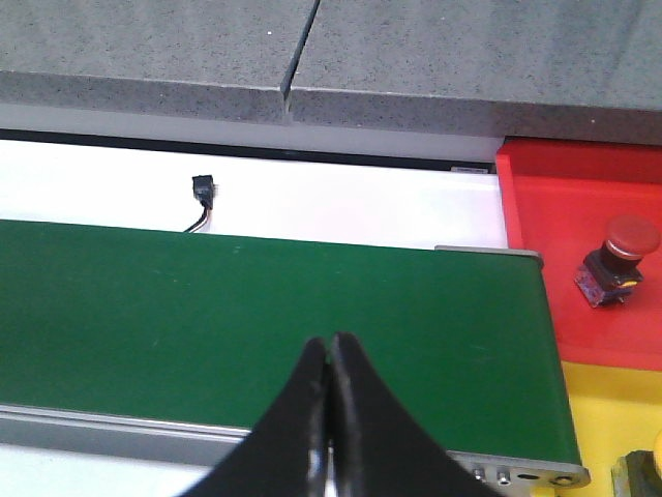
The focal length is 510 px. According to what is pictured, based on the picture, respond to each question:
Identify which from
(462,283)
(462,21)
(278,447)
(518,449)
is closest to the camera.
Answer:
(278,447)

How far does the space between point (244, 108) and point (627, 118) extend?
359 mm

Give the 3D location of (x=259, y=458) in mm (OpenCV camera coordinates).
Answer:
(-9, 30, 68)

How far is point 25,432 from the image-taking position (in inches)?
13.19

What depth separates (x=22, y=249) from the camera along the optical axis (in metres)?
0.392

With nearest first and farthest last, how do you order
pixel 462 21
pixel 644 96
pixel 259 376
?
pixel 259 376 → pixel 644 96 → pixel 462 21

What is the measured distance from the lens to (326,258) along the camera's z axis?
38.1 centimetres

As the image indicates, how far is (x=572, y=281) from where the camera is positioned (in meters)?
0.450

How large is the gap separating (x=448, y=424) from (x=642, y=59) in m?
0.437

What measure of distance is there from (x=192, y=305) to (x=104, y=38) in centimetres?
36.5

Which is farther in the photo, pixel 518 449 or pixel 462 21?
pixel 462 21

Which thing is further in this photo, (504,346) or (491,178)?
(491,178)

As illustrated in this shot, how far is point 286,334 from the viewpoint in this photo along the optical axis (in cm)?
33.8

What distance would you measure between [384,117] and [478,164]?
0.406 feet

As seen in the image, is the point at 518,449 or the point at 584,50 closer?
the point at 518,449

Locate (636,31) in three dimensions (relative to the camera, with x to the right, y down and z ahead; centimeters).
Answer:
(33.4, -22.1, 55.5)

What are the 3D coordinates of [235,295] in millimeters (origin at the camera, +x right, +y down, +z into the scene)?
(-65, 42, 360)

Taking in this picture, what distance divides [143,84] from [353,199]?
0.237 m

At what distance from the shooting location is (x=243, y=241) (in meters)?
0.393

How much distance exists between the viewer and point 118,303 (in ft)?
1.172

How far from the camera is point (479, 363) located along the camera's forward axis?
0.322m

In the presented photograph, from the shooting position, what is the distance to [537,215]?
50.3 centimetres

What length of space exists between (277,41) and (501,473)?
45.7cm
